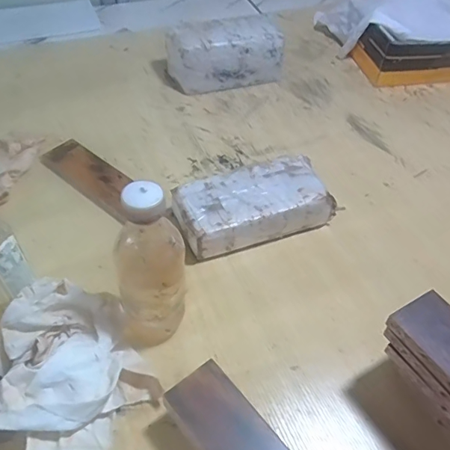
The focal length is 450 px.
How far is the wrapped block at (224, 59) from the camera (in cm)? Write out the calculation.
Edges: (167, 60), (283, 48)
Physical size ~ 23.2 cm
Apparent size = sqrt((283 - 167)**2 + (60 - 48)**2) = 117 px
Distance = focal length * physical size / apparent size = 450 * 23.2 / 117 = 89.2 cm
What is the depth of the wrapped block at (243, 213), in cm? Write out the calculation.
Edges: (180, 226), (323, 183)
Physical size ~ 21.5 cm
Apparent size = sqrt((323 - 180)**2 + (226 - 183)**2) = 149 px
Distance = focal length * physical size / apparent size = 450 * 21.5 / 149 = 64.9 cm
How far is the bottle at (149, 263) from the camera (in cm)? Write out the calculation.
Edges: (149, 181), (149, 346)
Physical size ~ 17.4 cm
Apparent size = 346 - 181 = 165 px
Distance = focal length * physical size / apparent size = 450 * 17.4 / 165 = 47.5 cm
